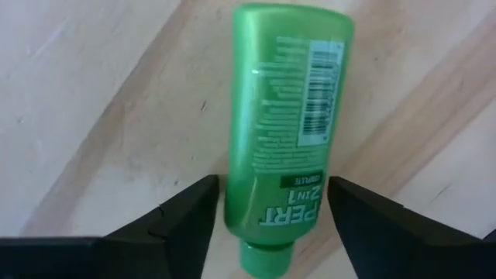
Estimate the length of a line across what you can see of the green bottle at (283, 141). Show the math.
Real size: about 3.5 cm
Edge pixels: (230, 139), (331, 144)
Size in the image = sqrt((331 - 230)^2 + (144 - 139)^2) = 101 px
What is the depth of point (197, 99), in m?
0.097
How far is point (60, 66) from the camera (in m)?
0.086
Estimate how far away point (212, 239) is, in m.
0.118
